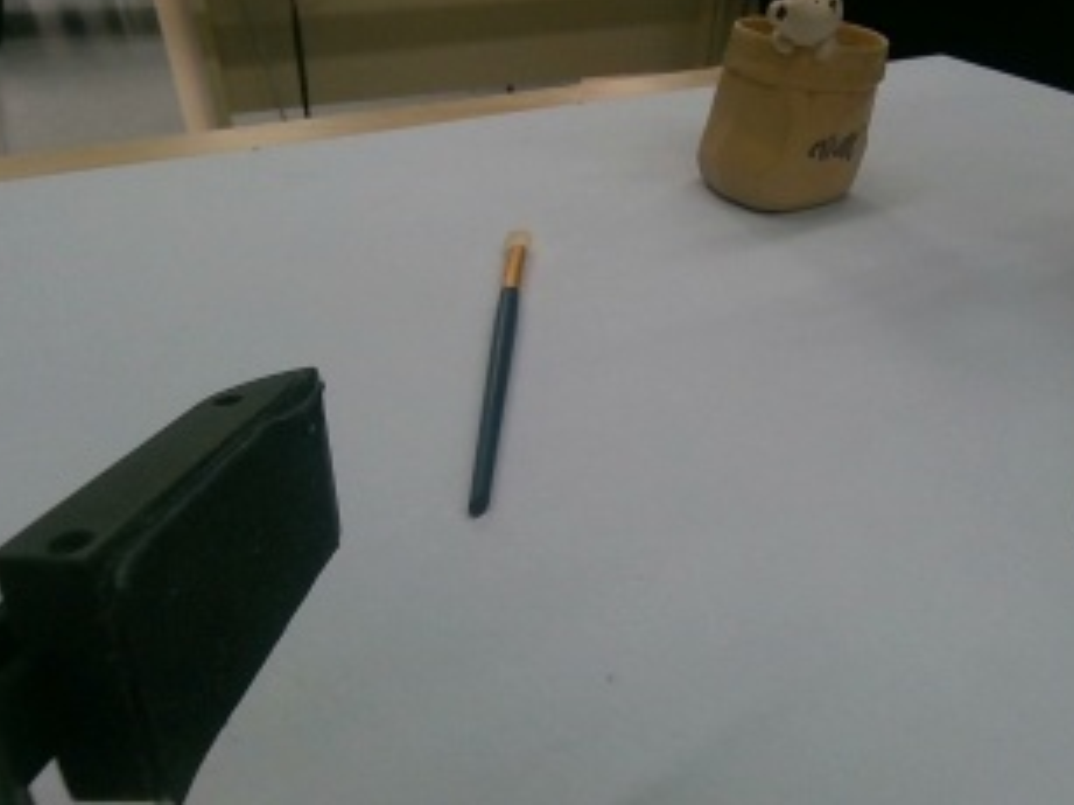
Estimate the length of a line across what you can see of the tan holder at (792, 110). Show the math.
Actual span ~ 7.3 cm
Edges: (718, 96), (864, 131)
Span in the image = sqrt((864 - 718)**2 + (131 - 96)**2) = 150 px
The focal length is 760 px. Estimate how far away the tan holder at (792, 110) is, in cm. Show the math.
Depth = focal length * actual span / span in the image = 760 * 7.3 / 150 = 37.0 cm
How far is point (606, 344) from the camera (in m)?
0.270
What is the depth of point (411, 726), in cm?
15.4
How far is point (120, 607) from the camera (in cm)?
5.5
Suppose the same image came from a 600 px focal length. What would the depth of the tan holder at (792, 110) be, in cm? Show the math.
Depth = focal length * actual span / span in the image = 600 * 7.3 / 150 = 29.2 cm
